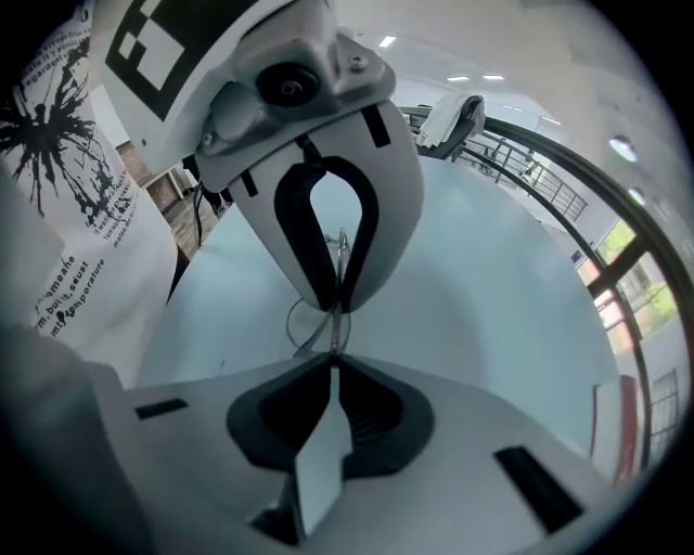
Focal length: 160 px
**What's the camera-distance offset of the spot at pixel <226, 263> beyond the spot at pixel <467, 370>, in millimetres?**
81 millimeters

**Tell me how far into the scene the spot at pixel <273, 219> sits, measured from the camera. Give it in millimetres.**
102 millimeters

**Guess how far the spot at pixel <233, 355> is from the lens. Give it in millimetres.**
125 millimeters

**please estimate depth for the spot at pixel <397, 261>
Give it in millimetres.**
105 millimeters

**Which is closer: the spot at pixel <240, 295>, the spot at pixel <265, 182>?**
The spot at pixel <265, 182>

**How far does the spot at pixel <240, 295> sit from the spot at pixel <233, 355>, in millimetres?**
65 millimeters

